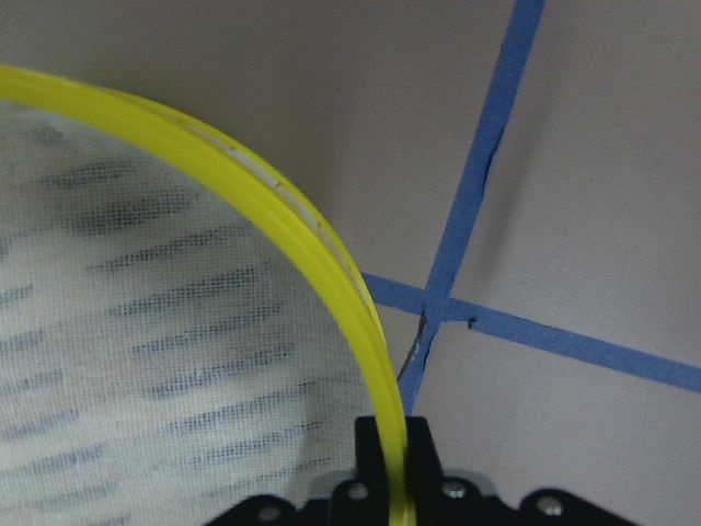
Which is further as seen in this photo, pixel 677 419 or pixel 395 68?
pixel 677 419

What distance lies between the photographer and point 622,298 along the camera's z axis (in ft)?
0.618

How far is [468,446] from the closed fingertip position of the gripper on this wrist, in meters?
0.051

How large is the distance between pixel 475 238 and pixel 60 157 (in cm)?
13.2

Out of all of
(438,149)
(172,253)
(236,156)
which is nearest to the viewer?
(236,156)

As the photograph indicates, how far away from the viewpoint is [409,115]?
17.1 centimetres

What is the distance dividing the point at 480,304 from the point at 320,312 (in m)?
0.066

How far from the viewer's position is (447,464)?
0.198 meters

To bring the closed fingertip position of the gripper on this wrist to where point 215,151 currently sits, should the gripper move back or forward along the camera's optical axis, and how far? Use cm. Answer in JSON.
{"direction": "back", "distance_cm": 4.6}

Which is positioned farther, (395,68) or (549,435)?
(549,435)

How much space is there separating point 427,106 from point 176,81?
8.3 centimetres

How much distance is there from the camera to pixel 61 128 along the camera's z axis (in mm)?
136

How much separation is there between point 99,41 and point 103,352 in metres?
0.099

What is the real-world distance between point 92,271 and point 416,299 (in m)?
0.107

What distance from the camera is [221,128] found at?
16.8 centimetres

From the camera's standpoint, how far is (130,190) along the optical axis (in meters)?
0.144

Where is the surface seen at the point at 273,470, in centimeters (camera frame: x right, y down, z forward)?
(-2.8, 7.0, 16.7)

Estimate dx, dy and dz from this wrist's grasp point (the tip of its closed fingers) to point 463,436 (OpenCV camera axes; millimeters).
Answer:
(31, 9, 37)

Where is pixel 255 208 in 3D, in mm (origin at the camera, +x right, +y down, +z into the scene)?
(-23, -12, 115)

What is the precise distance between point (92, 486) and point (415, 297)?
0.409ft

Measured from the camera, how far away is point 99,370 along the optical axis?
0.515 feet

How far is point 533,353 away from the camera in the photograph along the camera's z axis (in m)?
0.191

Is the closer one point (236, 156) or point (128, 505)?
point (236, 156)

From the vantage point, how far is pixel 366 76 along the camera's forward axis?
16.7cm

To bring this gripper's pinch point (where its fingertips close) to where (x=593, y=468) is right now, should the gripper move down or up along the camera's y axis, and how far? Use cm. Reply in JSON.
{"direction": "down", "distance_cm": 2.4}

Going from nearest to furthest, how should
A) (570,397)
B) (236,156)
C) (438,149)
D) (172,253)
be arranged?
(236,156) → (172,253) → (438,149) → (570,397)

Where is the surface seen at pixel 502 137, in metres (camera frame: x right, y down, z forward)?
(0.050, -0.042, 0.174)
